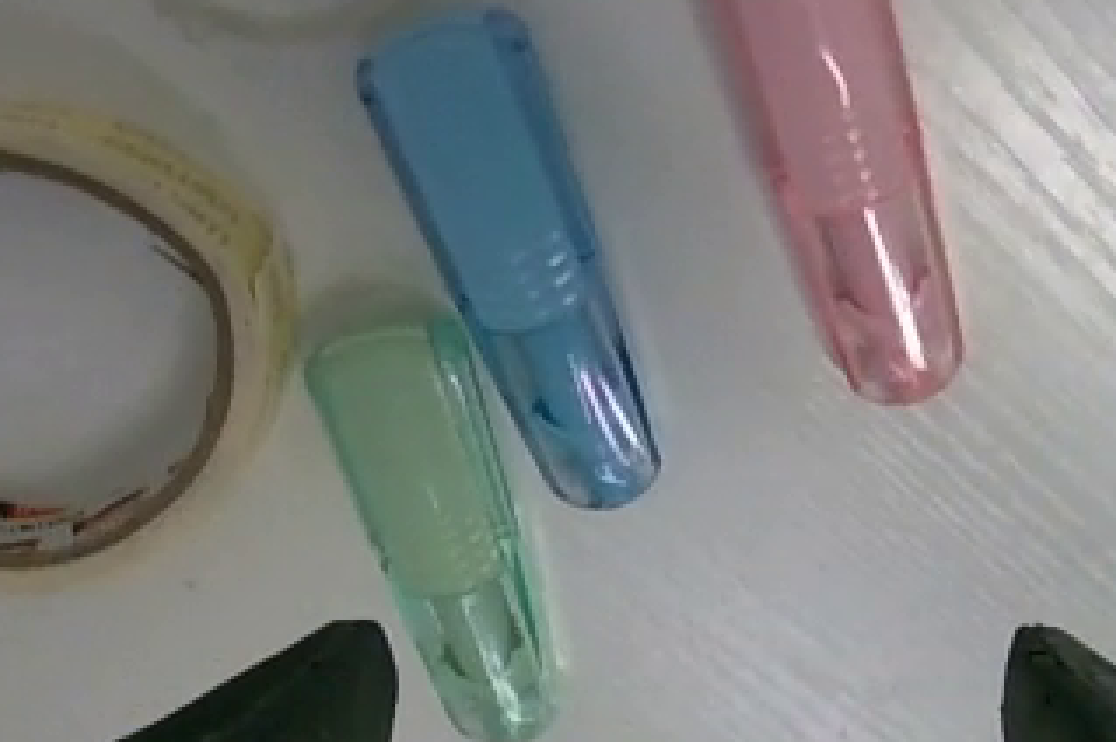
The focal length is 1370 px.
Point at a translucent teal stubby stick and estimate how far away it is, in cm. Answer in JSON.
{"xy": [397, 390], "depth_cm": 21.9}
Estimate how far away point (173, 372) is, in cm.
23.1
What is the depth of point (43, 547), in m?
0.229
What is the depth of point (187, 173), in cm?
21.3
